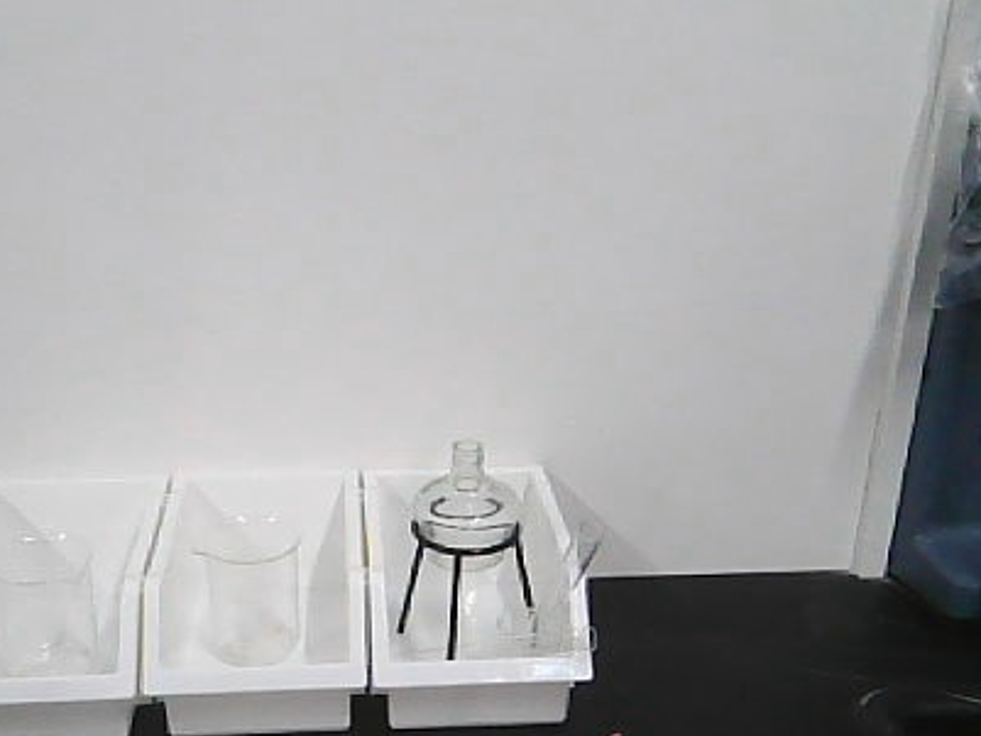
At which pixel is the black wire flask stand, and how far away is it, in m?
(453, 585), 1.037 m
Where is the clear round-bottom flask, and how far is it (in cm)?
(463, 522), 90.2 cm
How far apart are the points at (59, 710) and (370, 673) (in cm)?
21.8
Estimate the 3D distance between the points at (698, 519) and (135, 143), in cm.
55.9
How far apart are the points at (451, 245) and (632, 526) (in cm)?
29.7
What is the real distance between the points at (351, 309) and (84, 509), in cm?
27.6
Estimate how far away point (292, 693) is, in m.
0.84
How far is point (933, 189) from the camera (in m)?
0.95
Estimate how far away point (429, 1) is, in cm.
87.4
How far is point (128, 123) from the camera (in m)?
0.90
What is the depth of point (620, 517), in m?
1.05
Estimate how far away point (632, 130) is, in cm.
92.3
